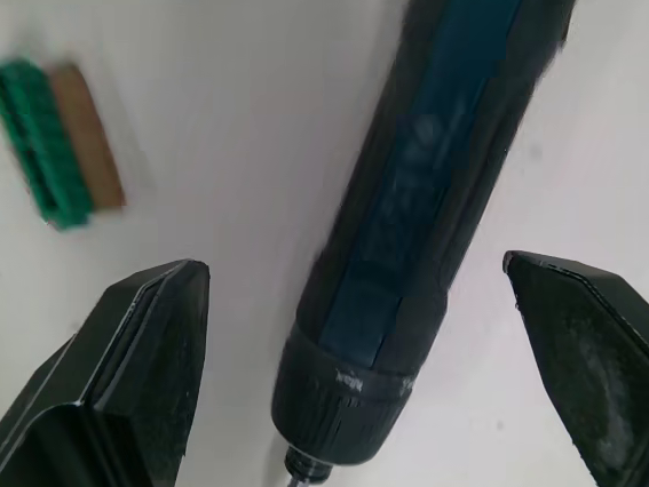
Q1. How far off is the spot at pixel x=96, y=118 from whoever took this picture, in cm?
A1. 14

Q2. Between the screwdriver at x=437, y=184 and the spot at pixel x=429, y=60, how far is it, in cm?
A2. 3

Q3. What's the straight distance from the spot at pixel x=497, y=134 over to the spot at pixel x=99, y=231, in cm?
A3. 12

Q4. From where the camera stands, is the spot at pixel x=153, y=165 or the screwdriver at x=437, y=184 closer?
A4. screwdriver at x=437, y=184

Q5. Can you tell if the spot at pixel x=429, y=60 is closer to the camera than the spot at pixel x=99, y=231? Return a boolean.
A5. True

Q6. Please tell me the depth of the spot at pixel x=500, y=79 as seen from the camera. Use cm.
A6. 10

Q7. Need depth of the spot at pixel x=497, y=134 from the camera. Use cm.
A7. 11

